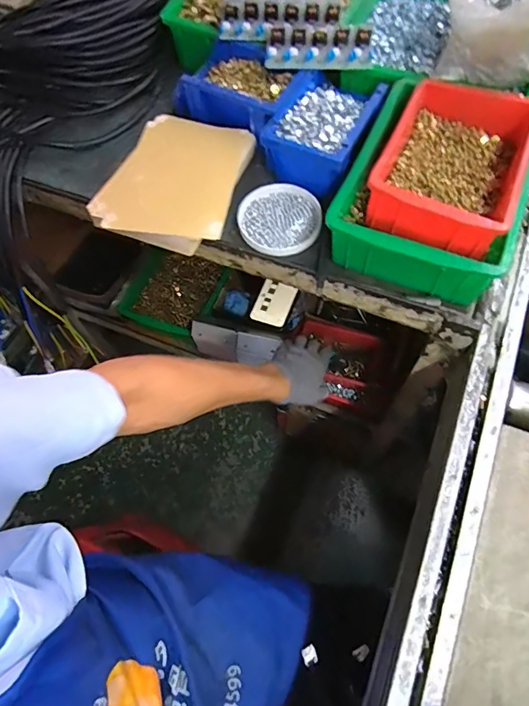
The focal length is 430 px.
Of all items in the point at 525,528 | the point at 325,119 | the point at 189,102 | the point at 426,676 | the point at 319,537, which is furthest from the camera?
the point at 319,537

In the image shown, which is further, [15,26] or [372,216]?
[15,26]

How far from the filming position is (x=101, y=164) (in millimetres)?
595

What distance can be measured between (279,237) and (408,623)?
40.9cm

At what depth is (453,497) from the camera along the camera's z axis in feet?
1.288

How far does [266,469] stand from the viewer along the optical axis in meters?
1.136

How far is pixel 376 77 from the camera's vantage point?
52.9 cm

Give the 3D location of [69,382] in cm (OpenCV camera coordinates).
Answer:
(-15.6, 2.4, 34.1)

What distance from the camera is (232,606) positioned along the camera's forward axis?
1.638ft

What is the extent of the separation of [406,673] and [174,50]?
30.61 inches

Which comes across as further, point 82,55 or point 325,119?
point 82,55

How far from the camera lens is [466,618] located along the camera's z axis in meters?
0.356

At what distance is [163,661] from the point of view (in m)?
0.470

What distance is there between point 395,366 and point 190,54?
0.587 m

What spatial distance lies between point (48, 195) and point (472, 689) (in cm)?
68.9

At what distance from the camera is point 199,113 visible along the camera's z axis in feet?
1.835

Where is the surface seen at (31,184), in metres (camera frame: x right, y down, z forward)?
(-0.311, -0.225, 0.569)

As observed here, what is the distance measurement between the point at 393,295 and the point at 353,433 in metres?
0.675

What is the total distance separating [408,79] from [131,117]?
1.220 ft

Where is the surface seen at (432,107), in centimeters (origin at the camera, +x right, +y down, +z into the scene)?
(19.4, -28.4, 49.3)

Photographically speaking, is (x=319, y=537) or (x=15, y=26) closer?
(x=15, y=26)

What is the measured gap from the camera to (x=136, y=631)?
17.95 inches

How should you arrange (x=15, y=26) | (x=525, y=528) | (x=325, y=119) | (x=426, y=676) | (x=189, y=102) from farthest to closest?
(x=15, y=26) → (x=189, y=102) → (x=325, y=119) → (x=525, y=528) → (x=426, y=676)
